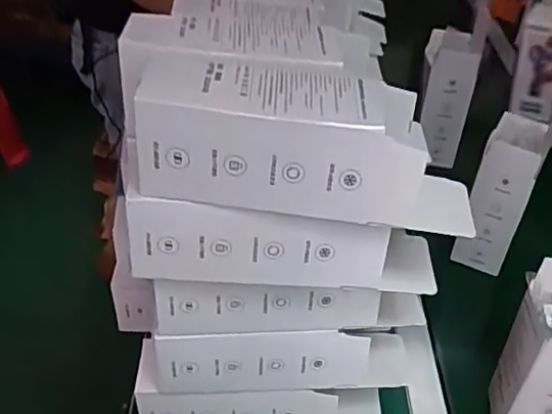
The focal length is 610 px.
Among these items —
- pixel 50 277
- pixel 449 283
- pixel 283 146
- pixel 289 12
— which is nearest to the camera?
pixel 283 146

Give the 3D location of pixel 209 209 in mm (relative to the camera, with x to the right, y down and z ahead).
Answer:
(-45, 4, 444)

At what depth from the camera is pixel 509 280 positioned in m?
0.80

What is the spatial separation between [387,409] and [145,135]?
36.4cm

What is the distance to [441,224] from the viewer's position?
1.421ft

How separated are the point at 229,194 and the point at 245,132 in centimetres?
5.0

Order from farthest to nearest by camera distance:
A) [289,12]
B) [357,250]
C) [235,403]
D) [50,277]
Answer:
[50,277], [289,12], [235,403], [357,250]

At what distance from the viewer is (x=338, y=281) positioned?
485mm

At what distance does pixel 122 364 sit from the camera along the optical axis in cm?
213.4

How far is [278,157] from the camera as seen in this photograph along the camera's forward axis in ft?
1.36

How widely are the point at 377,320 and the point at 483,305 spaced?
0.35 m

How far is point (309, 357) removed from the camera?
54.7 centimetres

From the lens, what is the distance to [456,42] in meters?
0.93

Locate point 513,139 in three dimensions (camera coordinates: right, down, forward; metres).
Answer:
(0.292, -0.080, 0.734)

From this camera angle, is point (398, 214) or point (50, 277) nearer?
point (398, 214)

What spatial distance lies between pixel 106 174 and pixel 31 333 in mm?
608

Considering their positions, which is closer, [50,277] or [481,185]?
[481,185]

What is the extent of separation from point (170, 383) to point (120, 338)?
5.435 ft

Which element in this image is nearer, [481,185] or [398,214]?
[398,214]

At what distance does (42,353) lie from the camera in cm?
212.4

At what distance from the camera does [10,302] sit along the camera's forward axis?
210.4cm

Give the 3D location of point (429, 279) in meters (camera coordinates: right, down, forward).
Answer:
(0.130, 0.061, 0.495)

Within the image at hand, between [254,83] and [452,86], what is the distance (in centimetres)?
56.1
